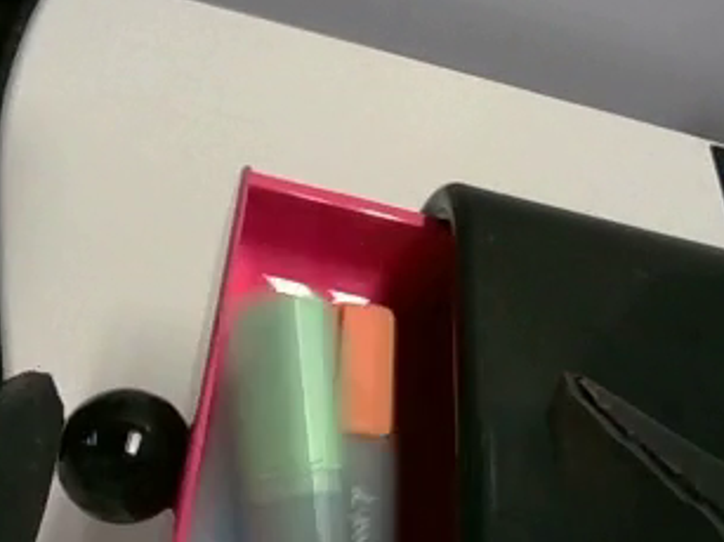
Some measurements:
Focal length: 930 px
[request] Is pixel 465,241 more than 4 in from where the picture was taken?
[reply] yes
[request] If you measured straight from pixel 621,536 to pixel 154,312 with a ruler, what would you get? Round it.
[reply] approx. 13 in
[request] What distance is pixel 545,182 from the camera at? Round it.
[reply] approx. 22 in
[request] At what distance from the camera does pixel 621,536 appear? Round it.
[reply] approx. 5 in
[request] How far is pixel 498,114 from me, looking through this camera? Round it.
[reply] approx. 23 in
[request] Please report the distance between the lens and pixel 152,380. Round it.
[reply] approx. 16 in
[request] What's the z-distance of pixel 626,267 from the camera? Round it.
[reply] approx. 10 in
[request] Depth to pixel 154,312, please. Round it.
[reply] approx. 16 in
